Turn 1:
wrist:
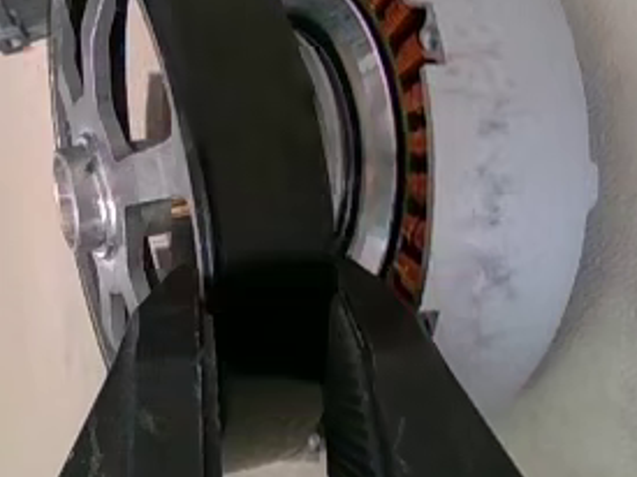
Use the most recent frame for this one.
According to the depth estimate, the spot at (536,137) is 4.3 inches from the camera.
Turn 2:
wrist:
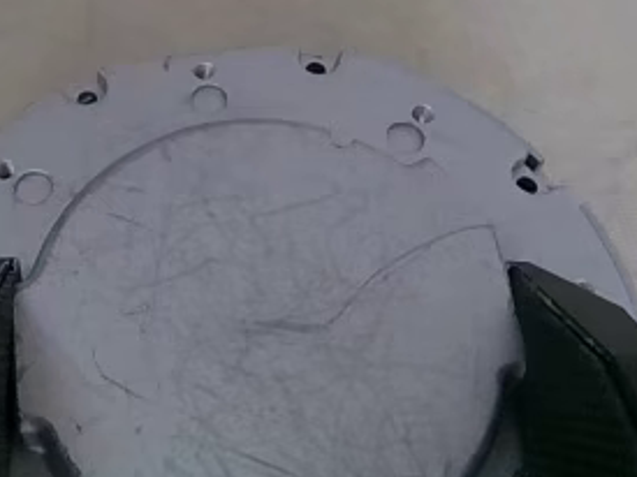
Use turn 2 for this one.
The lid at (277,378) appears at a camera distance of 3.8 inches.
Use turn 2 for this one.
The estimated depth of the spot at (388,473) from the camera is 3.7 inches.
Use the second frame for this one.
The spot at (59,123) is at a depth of 4.4 inches.
